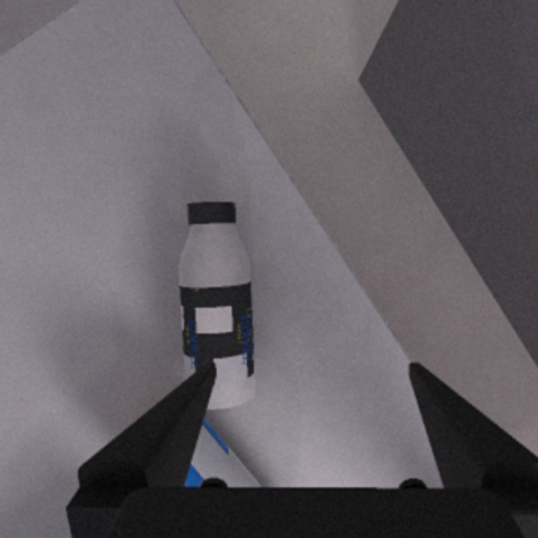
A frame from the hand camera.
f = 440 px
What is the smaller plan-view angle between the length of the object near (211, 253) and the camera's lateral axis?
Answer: 88 deg.
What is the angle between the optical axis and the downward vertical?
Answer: 5 deg.
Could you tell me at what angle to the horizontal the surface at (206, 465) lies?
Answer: 54 deg.
